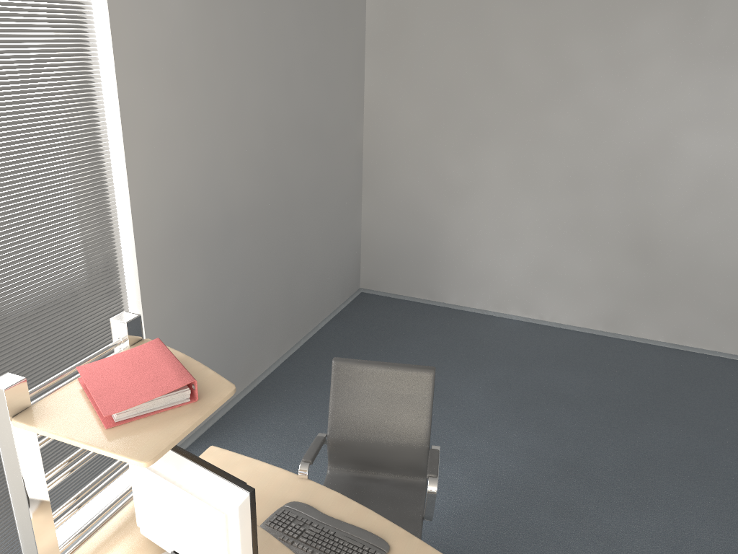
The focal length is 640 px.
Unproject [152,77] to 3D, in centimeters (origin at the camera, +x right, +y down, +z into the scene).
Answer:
(-111, -102, 328)

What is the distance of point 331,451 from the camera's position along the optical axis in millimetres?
3038

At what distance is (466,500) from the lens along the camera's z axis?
365 centimetres

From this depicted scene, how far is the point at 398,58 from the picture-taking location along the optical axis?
5.62m

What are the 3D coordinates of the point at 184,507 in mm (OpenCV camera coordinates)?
(-540, 676, 1876)

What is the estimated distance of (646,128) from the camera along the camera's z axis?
506 centimetres

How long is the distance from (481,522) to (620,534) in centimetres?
74

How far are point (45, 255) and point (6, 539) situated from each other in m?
1.33

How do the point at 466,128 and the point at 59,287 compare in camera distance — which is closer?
the point at 59,287

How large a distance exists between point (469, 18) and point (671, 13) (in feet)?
5.01

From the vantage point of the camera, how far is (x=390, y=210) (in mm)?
6127

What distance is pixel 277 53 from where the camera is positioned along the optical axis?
14.3 ft

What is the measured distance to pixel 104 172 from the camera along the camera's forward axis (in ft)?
10.4

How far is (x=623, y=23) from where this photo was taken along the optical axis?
4885 millimetres

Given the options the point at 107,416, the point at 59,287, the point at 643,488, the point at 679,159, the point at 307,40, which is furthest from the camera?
the point at 679,159

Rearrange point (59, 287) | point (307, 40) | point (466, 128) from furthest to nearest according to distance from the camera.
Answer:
point (466, 128)
point (307, 40)
point (59, 287)

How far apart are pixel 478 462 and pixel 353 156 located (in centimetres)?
304

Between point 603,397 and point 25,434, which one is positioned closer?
point 25,434

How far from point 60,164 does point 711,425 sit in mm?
4356

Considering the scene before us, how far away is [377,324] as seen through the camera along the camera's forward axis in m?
5.81

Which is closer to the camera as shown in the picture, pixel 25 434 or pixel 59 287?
pixel 25 434

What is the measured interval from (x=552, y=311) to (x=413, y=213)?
5.17 feet

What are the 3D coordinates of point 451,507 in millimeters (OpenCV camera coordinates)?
(465, 1297, 3600)
